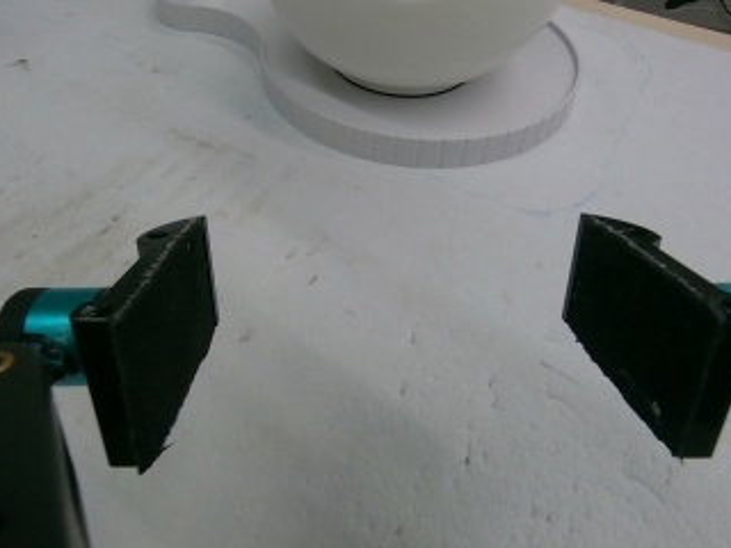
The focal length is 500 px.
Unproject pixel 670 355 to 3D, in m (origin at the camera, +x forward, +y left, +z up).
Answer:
(0.082, -0.050, -0.013)

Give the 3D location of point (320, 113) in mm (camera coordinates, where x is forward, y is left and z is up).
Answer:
(224, 20, 73)

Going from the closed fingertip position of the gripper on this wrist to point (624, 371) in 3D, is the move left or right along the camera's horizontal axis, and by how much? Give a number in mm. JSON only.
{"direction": "right", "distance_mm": 42}

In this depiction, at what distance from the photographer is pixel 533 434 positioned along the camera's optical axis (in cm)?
14.9

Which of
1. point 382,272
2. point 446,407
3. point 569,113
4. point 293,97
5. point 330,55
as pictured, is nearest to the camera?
point 446,407

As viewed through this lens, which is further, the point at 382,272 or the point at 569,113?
the point at 569,113

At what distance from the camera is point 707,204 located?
8.51 inches

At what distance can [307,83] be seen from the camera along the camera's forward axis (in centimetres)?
23.7

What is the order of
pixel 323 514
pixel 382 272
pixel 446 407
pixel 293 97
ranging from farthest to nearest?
pixel 293 97 > pixel 382 272 > pixel 446 407 > pixel 323 514

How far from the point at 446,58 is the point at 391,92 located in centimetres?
3.9

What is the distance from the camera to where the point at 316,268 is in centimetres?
18.4

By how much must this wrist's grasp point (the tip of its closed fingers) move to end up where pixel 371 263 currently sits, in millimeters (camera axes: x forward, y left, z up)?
(75, 3, 10)

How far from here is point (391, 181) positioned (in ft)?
0.71

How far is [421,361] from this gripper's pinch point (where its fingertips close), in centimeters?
5.6

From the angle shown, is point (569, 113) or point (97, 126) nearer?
point (97, 126)

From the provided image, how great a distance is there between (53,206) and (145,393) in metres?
0.16

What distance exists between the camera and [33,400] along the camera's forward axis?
0.06 meters

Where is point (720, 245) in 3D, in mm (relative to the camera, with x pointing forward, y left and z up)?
(201, -142, 11)

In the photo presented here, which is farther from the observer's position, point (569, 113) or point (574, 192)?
point (569, 113)

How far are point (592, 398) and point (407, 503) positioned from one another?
0.07m

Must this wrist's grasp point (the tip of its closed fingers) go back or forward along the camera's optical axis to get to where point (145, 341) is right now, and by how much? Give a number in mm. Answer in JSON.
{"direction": "back", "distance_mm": 34}

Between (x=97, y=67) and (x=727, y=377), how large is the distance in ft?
1.00

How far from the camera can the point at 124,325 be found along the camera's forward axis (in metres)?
0.07

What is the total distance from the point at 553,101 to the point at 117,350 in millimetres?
229

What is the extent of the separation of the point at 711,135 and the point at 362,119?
173 millimetres

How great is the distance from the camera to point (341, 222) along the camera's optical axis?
20.0 cm

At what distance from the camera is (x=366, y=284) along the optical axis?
181 millimetres
